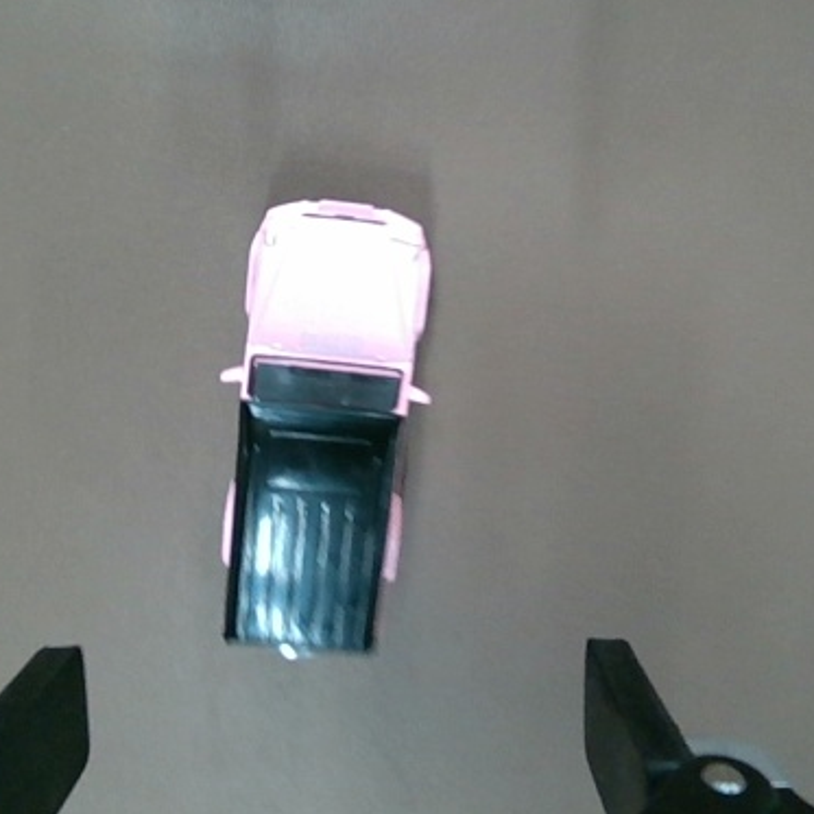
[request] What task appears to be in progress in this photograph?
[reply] Possibly positioning to grasp a toy vehicle
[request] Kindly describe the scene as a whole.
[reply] A toy truck with a pink front and a black open bed rests on a plain grey-brown surface, viewed from above. Two black gripper fingers enter from the lower left and lower right corners. No other separate objects are evident on the surface.
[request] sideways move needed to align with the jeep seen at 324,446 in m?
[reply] Left: 0.008 metres.
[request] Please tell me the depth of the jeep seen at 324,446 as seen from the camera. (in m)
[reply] Roughly 0.227 metres.
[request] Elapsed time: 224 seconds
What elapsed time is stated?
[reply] 224 seconds
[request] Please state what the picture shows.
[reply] The picture shows a pink and black toy pickup truck seen from above on a plain grey-brown surface, with dark gripper fingers at the lower corners.
